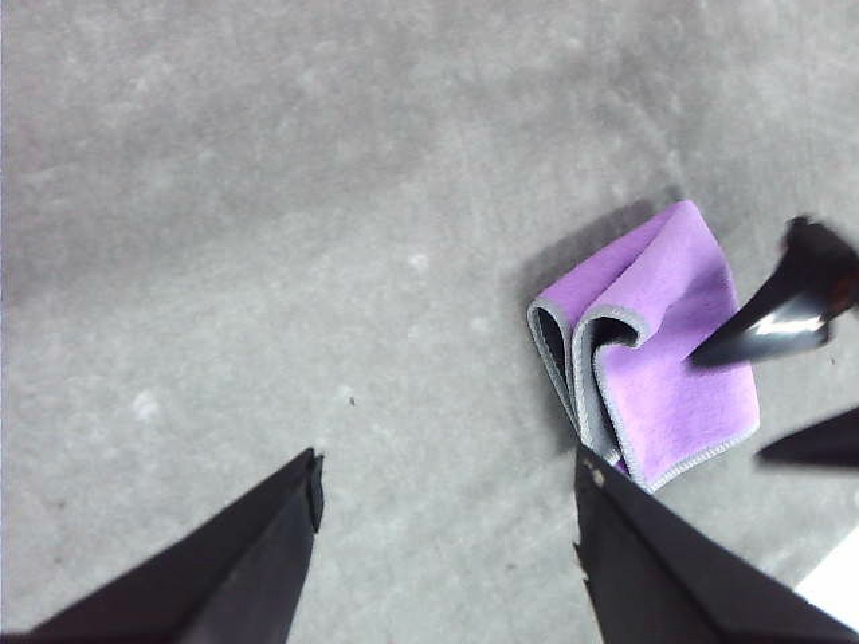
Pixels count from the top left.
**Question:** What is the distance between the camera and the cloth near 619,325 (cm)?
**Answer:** Its depth is about 29.7 cm.

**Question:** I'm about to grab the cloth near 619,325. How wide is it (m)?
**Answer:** Best guess: 0.108 m.

